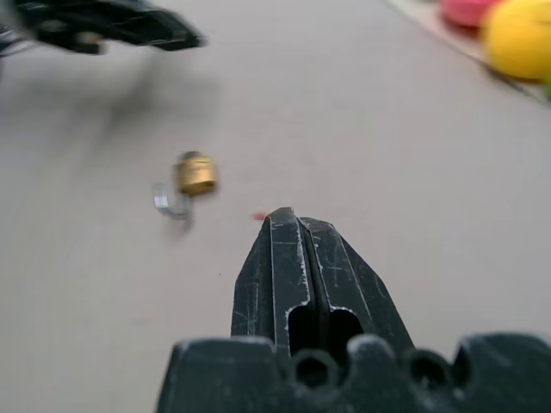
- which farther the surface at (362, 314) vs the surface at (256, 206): surface at (256, 206)
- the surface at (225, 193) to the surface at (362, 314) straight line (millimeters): 164
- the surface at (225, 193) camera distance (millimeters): 216
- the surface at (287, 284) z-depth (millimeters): 64
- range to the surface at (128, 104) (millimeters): 261
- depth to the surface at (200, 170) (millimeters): 211
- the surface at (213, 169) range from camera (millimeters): 218
